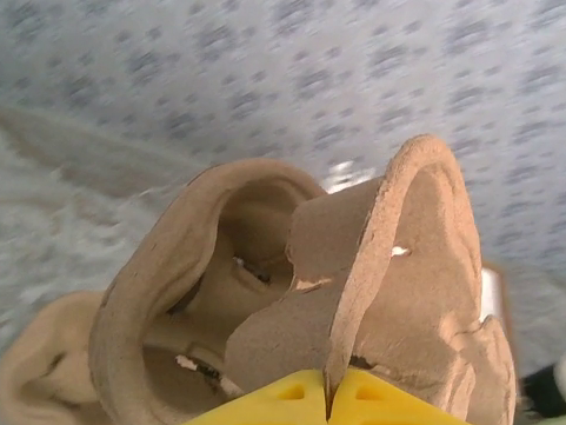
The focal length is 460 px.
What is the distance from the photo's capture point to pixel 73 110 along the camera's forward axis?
22.51 inches

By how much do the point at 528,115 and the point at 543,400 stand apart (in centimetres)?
37.2

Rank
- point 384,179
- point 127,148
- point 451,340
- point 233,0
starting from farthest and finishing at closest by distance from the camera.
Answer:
point 127,148, point 233,0, point 451,340, point 384,179

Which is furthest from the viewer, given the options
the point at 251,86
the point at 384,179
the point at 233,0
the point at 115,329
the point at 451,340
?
the point at 251,86

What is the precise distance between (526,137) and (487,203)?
0.465 ft

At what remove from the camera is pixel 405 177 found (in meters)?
0.108

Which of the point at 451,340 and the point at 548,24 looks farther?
the point at 548,24

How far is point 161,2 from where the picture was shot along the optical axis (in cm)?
46.4

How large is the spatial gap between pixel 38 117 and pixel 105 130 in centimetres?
7.1

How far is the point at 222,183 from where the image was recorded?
0.468 ft

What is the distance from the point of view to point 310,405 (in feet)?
0.240

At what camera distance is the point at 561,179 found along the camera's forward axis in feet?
2.168

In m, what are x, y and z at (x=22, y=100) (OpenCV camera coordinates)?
(-0.299, -0.129, 0.557)

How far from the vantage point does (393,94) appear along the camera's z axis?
54.6 cm

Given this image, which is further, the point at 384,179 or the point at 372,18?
the point at 372,18

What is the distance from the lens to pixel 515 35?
1.571 ft

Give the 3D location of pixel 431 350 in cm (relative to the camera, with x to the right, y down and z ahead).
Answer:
(5.0, 4.6, 15.0)

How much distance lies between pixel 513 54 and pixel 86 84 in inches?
18.94

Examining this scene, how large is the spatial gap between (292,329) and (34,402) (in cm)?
30.0

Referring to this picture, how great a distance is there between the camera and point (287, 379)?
83mm

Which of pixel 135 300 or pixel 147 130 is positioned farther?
pixel 147 130

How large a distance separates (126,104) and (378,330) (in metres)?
0.496

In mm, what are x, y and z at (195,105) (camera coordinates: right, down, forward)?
(-103, -127, 563)
